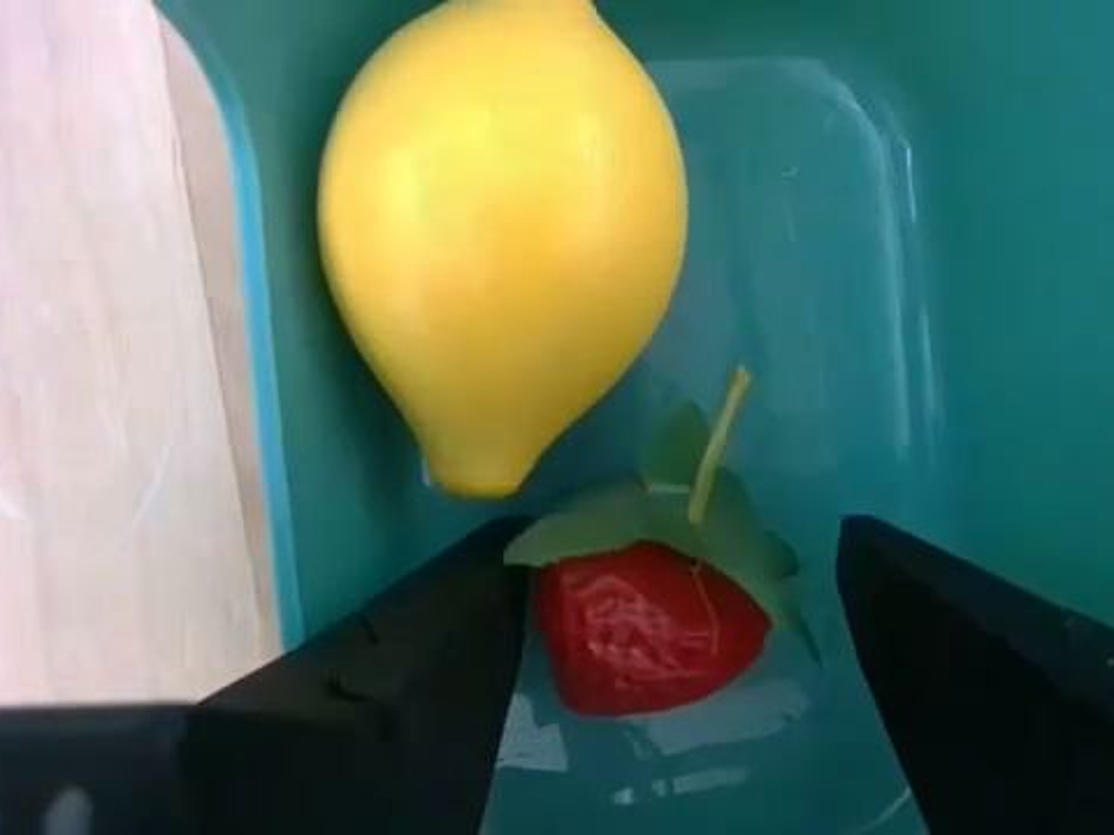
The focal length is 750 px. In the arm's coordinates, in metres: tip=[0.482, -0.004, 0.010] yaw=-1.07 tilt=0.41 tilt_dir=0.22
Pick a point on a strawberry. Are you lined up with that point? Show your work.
Strawberry: at (646, 627)
Where the gripper would land: (690, 555)
Error right in the image: about -0.009 m
Error up in the image: about -0.008 m
Image right, in the arm's axes = (cos(yaw), sin(yaw)) = (cos(-1.07), sin(-1.07)) = (0.480, -0.877)
Image up, in the arm's axes = (-sin(yaw), cos(yaw)) = (0.877, 0.480)
Move = error right * image right + error up * image up = -0.009 * (0.480, -0.877) + (-0.008) * (0.877, 0.480) = (-0.011, 0.004) m
New position = tip + move = (0.482, -0.004) + (-0.011, 0.004) = (0.471, 0.000) m
Length of the move = sqrt((-0.011)^2 + 0.004^2) = 0.012 m
Lined up (within 0.02 m)? 0.012 < 0.02, so yes
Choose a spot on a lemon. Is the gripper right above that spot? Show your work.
Lemon: at (504, 233)
Where the gripper would land: (690, 555)
Error right in the image: about -0.026 m
Error up in the image: about 0.038 m
Image right, in the arm's axes = (cos(yaw), sin(yaw)) = (cos(-1.07), sin(-1.07)) = (0.480, -0.877)
Image up, in the arm's axes = (-sin(yaw), cos(yaw)) = (0.877, 0.480)
Move = error right * image right + error up * image up = -0.026 * (0.480, -0.877) + 0.038 * (0.877, 0.480) = (0.021, 0.041) m
New position = tip + move = (0.482, -0.004) + (0.021, 0.041) = (0.503, 0.037) m
Length of the move = sqrt(0.021^2 + 0.041^2) = 0.046 m
Lined up (within 0.02 m)? 0.046 >= 0.02, so no
